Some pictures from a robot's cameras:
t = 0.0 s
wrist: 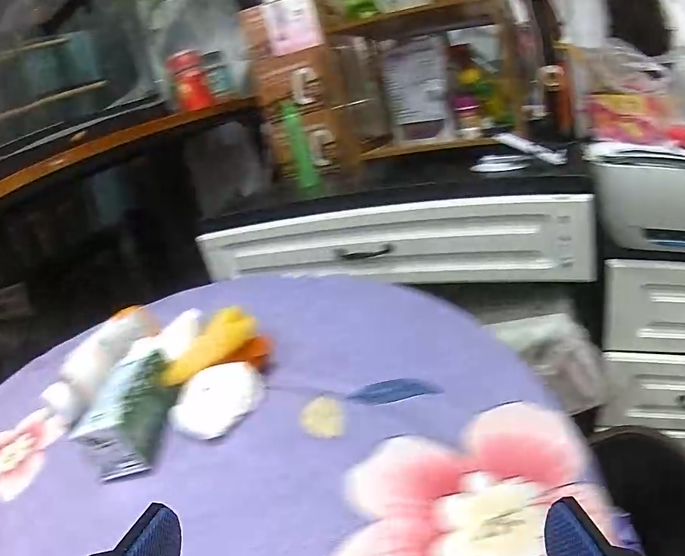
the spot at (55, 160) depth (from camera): 68.5 centimetres
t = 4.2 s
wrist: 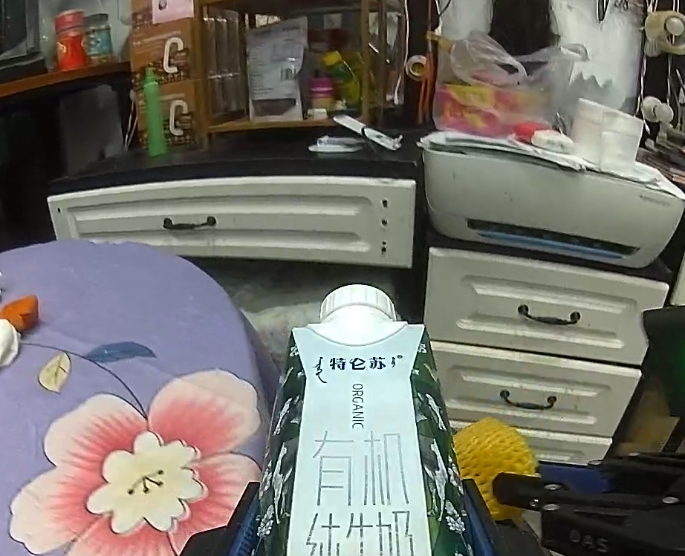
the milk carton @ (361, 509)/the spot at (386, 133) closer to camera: The milk carton @ (361, 509)
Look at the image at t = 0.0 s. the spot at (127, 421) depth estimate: 28.0 centimetres
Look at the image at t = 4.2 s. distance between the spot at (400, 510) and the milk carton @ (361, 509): 0.8 centimetres
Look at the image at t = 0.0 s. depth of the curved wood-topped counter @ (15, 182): 61.5 centimetres
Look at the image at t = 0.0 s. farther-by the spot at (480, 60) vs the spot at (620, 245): 24.8 centimetres
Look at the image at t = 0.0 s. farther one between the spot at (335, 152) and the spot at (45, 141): The spot at (335, 152)
